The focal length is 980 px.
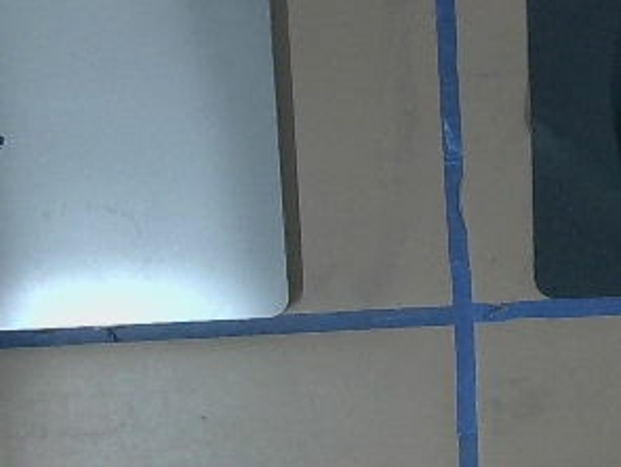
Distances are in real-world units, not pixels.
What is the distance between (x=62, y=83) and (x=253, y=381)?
6.98 inches

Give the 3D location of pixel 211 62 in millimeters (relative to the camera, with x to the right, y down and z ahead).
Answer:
(-48, -85, 510)

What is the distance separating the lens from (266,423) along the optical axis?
1.684 ft

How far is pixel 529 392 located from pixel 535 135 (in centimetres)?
13.2

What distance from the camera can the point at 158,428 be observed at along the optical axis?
0.52m

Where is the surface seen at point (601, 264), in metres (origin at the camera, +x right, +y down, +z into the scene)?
(0.148, 0.015, 0.489)

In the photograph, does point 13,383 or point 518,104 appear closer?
point 518,104

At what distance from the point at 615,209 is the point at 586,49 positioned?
0.08 meters

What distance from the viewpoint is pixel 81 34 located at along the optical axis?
518 mm

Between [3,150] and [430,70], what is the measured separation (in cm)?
21.9

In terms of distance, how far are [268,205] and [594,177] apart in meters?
0.17

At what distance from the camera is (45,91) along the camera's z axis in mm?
521

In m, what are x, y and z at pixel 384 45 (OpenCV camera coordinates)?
(0.038, -0.094, 0.504)

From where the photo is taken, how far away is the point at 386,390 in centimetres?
50.5

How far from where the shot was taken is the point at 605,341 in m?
0.49

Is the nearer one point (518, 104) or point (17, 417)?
point (518, 104)

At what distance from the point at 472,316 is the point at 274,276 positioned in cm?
10.3

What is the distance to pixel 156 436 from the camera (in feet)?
1.71

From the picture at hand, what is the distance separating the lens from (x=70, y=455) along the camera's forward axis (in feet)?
1.73

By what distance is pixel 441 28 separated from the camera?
500 mm
